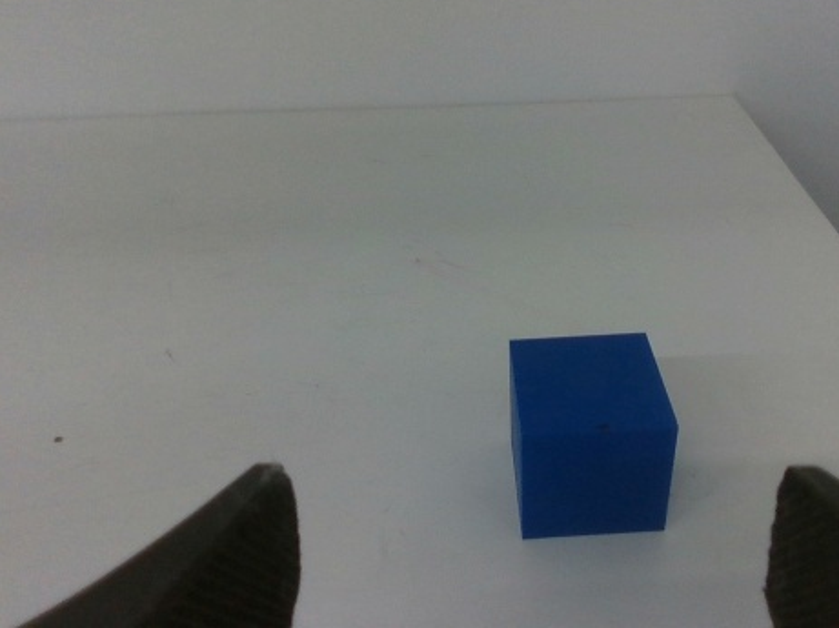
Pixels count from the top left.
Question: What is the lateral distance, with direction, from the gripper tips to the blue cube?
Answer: right 2.5 cm

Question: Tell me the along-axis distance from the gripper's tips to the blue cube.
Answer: 13.0 cm

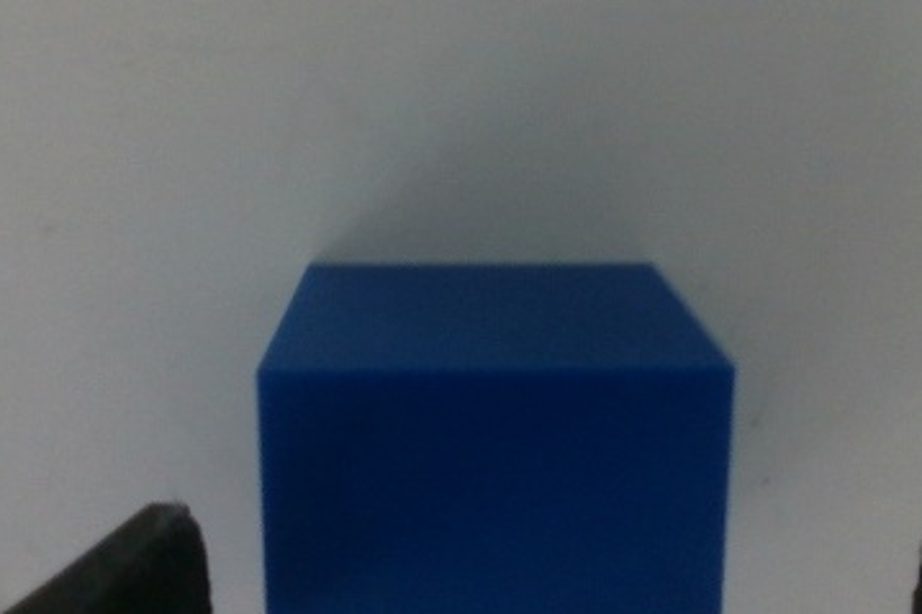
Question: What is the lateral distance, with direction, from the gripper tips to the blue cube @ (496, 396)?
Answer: left 0.7 cm

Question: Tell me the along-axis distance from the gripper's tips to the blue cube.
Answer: 1.8 cm

